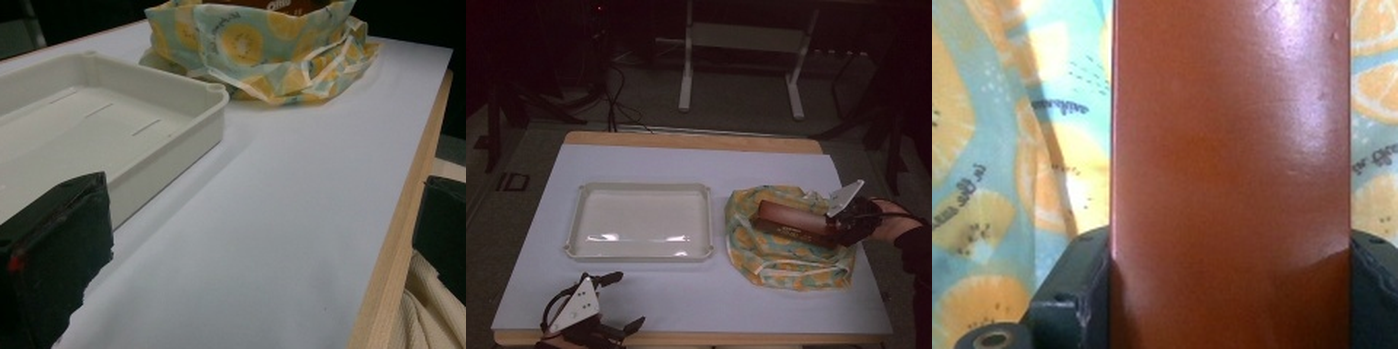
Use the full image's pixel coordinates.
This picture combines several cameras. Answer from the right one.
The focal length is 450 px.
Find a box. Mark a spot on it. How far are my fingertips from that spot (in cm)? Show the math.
Where the fingertips would meet: at (1216, 267), depth ≈ 11.2 cm
Box: at (1229, 217), depth ≈ 8.8 cm
Ahead = object depth - fingertip depth = 8.8 - 11.2 = -2.4 cm
Right of the fingertips ≈ 0.1 cm
Down from the fingertips ≈ -1.1 cm
Total distance = √(ahead² + right² + down²) = √((-2.4)² + 0.1² + (-1.1)²) = 2.6 cm
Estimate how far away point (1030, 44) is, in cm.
16.4
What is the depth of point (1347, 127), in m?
0.090
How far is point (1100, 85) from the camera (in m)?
0.170
